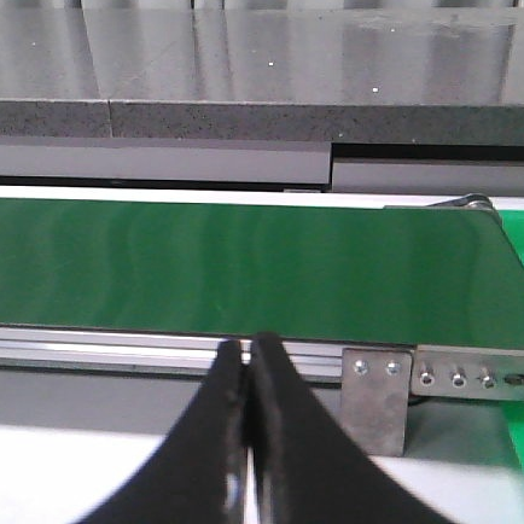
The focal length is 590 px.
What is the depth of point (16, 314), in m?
0.32
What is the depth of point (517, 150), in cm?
56.0
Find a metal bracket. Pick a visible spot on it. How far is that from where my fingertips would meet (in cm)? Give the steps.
Where the fingertips would meet: pixel (255, 382), depth ≈ 11.7 cm
Metal bracket: pixel (374, 376), depth ≈ 28.8 cm
Ahead = object depth − fingertip depth = 28.8 − 11.7 = 17.1 cm
Right of the fingertips ≈ 5.9 cm
Down from the fingertips ≈ 4.3 cm
Total distance = √(ahead² + right² + down²) = √(17.1² + 5.9² + 4.3²) = 18.6 cm
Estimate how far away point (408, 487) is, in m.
0.29
